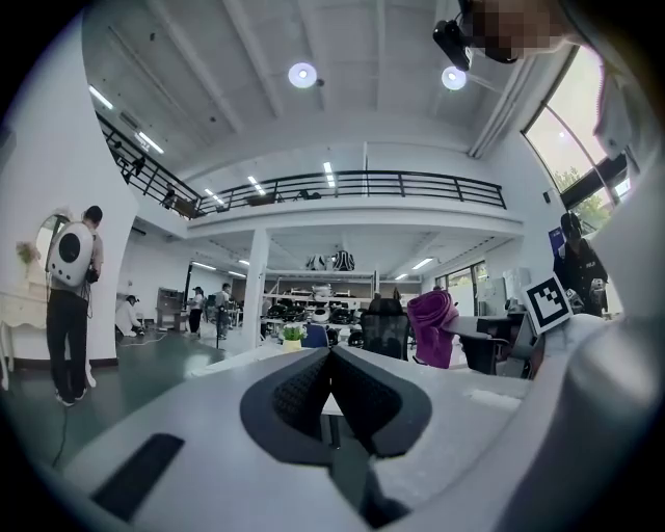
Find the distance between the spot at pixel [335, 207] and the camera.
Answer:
2.52 metres
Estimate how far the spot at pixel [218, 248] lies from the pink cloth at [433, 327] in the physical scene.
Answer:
5.92 metres
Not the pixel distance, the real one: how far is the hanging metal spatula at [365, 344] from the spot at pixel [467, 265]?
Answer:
Can't see any hanging metal spatula
